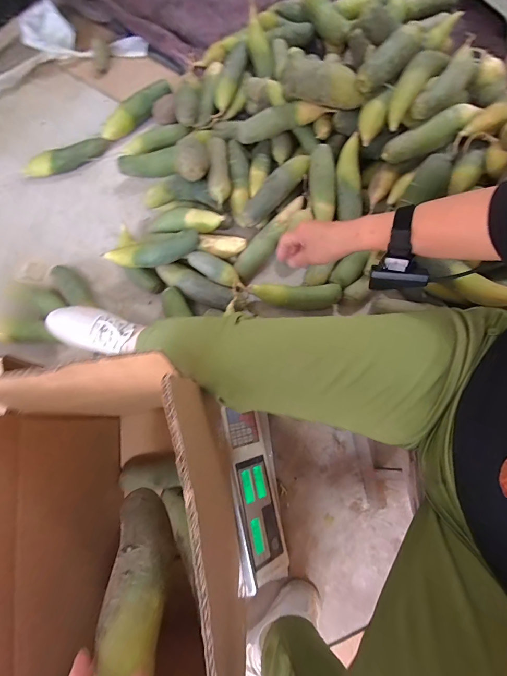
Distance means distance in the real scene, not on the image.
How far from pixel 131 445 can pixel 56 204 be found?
722 millimetres

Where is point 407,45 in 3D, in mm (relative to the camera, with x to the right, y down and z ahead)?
(313, -596, 629)

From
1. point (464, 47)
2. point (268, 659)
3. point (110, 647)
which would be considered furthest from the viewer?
point (464, 47)

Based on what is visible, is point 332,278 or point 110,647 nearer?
point 110,647

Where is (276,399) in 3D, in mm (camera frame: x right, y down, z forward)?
(26, 70, 352)

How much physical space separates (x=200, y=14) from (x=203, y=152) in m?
0.678

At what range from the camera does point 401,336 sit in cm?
37.6

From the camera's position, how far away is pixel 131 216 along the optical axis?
0.843 m

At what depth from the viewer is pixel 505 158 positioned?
0.586 meters

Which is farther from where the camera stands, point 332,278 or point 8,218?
point 8,218

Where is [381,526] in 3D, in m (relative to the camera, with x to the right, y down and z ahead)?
(0.263, 0.388, 0.639)

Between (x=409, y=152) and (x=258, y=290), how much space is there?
1.420 ft

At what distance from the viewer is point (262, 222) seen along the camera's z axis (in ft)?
2.557

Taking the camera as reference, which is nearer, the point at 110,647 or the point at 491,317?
the point at 110,647

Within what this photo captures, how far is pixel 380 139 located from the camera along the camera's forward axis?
69.4cm

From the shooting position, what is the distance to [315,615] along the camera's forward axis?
0.552 meters

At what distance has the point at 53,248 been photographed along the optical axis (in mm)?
840

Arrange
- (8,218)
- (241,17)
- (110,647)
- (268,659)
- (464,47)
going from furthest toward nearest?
1. (241,17)
2. (8,218)
3. (464,47)
4. (268,659)
5. (110,647)

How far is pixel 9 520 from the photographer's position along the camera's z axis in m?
0.307

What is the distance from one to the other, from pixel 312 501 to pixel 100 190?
96.2cm

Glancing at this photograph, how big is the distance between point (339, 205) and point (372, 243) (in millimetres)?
364

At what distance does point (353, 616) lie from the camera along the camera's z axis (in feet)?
1.964

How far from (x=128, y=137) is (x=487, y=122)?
88.5cm
